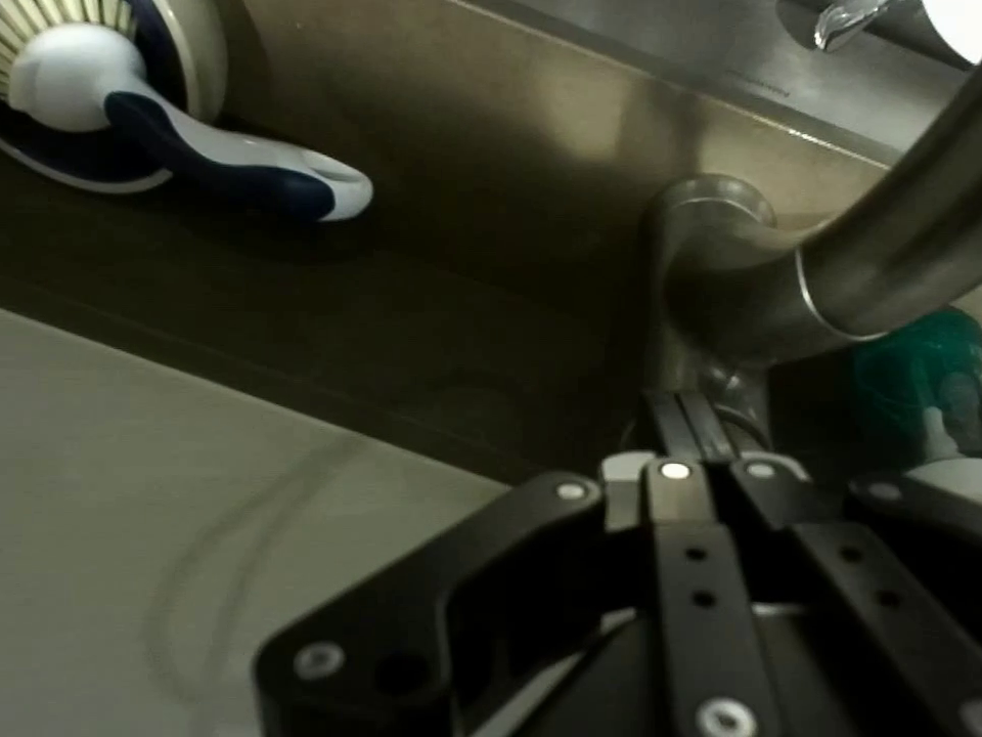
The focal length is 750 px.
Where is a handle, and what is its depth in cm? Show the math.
Position in the image: (273, 175)
Endpoints: (215, 190), (239, 133)
Apparent size = √((239 - 215)² + (190 - 133)²) = 62 px
True size ≈ 2.7 cm
Depth = focal length × true size / apparent size = 750 × 2.7 / 62 = 32.7 cm
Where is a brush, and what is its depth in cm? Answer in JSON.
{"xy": [50, 49], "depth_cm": 28.6}
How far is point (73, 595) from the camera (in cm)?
26.7
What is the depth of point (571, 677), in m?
0.087
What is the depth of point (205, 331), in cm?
33.6
